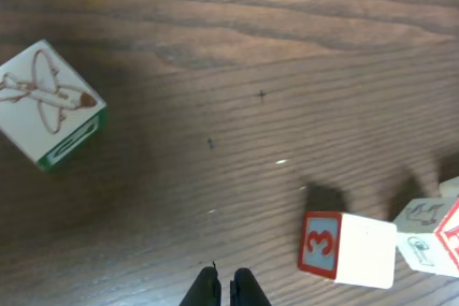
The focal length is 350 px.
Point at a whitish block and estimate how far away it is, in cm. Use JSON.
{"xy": [348, 241], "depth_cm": 15.1}
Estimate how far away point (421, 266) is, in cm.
19.1
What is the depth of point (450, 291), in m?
0.210
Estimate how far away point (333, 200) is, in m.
0.187
